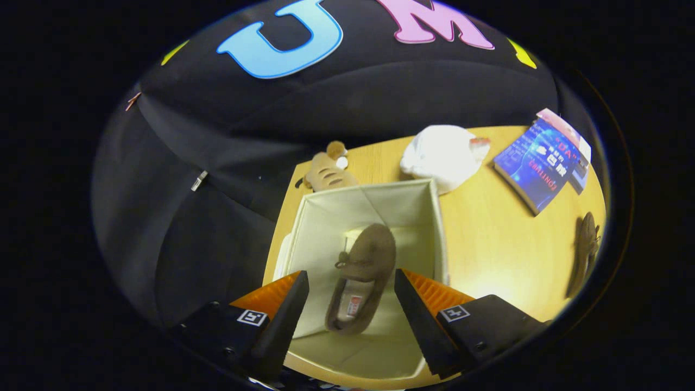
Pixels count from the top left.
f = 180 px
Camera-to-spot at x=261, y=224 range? The spot at x=261, y=224 sits about 87.0 centimeters away.
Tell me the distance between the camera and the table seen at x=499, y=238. The table seen at x=499, y=238 sits about 24.6 centimeters away.
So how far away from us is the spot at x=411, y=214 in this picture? 27.1 centimeters from the camera.
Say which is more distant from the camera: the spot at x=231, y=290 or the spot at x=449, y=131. The more distant is the spot at x=231, y=290.
